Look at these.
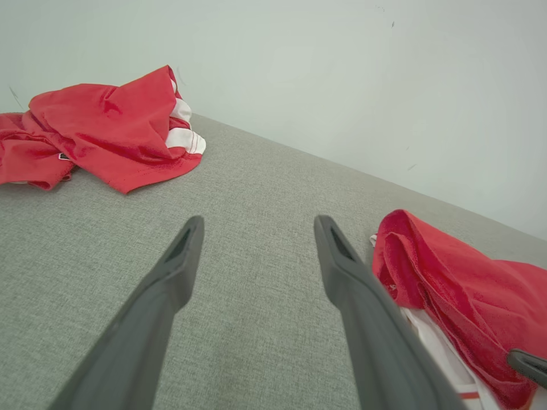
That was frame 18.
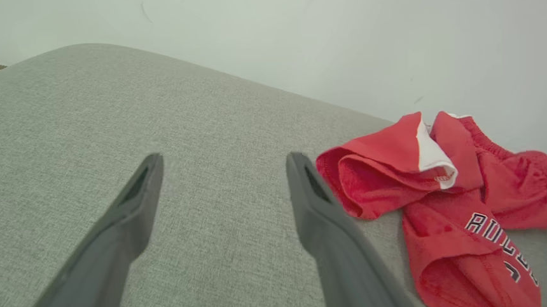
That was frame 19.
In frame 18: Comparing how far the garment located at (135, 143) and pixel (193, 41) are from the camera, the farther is pixel (193, 41).
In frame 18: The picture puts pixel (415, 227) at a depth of 9.6 inches.
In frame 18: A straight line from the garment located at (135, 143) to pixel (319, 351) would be 9.0 inches long.
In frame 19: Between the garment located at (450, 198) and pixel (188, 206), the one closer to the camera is pixel (188, 206).
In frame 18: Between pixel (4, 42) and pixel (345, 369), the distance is 36.4 inches.
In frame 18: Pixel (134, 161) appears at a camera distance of 9.9 inches.
